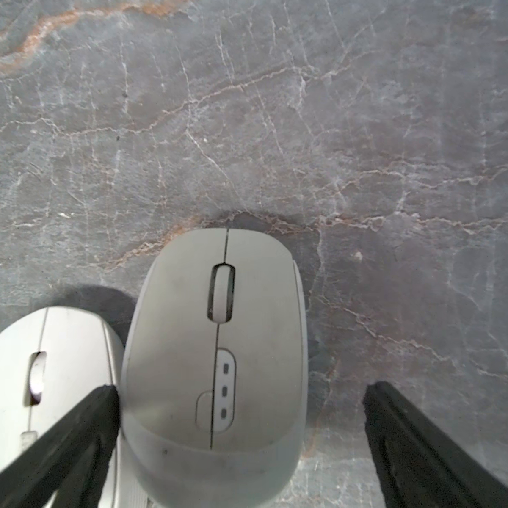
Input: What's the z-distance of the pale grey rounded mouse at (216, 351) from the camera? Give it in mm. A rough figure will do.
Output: 91
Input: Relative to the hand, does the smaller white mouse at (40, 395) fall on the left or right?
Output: left
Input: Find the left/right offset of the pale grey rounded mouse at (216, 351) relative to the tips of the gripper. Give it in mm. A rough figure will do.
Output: 9 to the left
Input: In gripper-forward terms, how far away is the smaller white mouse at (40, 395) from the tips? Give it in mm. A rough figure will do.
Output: 7
